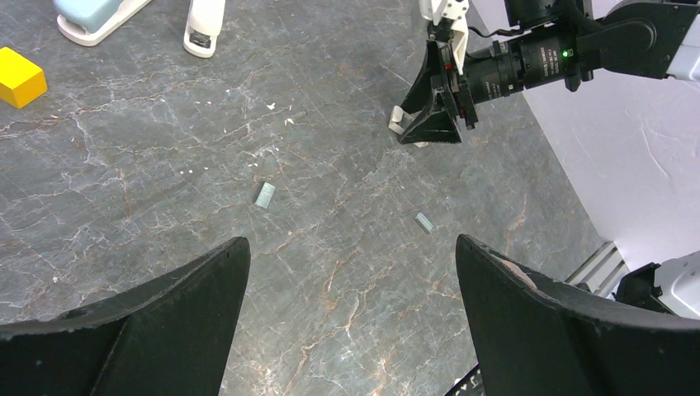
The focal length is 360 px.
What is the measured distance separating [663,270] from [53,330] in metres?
0.56

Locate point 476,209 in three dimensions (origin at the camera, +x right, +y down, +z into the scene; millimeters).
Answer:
(175, 15, 516)

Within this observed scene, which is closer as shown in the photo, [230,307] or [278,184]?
[230,307]

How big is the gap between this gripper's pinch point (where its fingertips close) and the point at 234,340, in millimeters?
186

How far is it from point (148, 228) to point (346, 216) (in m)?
0.19

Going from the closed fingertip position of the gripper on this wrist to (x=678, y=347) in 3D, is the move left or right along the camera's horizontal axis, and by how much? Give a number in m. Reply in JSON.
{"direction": "right", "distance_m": 0.045}

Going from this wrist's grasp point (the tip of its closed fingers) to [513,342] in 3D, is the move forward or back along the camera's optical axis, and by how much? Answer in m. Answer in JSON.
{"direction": "back", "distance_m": 0.054}

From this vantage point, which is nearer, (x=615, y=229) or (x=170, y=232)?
(x=170, y=232)

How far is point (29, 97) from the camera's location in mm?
259

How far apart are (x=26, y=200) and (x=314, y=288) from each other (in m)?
0.22

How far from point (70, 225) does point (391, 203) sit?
0.30 metres

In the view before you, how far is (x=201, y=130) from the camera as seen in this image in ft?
1.08

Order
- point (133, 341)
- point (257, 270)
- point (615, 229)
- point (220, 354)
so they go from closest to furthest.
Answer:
1. point (133, 341)
2. point (220, 354)
3. point (257, 270)
4. point (615, 229)

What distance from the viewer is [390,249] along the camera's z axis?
0.40m

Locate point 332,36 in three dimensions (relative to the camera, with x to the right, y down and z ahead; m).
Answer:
(-0.032, -0.220, 0.482)

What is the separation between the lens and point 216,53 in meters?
0.37

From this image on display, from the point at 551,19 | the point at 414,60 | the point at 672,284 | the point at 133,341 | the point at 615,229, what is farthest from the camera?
the point at 615,229

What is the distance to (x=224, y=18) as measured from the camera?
0.39 meters

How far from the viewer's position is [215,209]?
31.0cm

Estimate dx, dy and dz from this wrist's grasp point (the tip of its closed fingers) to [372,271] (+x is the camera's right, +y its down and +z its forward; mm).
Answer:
(20, 57, 227)

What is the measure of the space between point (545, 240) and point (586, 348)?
1.937 ft

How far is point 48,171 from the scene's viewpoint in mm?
254

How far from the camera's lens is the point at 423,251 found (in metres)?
0.43

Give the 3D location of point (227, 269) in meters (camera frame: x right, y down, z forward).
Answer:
(-0.044, 0.024, 0.122)

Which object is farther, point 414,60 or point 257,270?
point 414,60

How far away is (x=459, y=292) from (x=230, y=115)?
0.33 m

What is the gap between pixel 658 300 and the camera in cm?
40.8
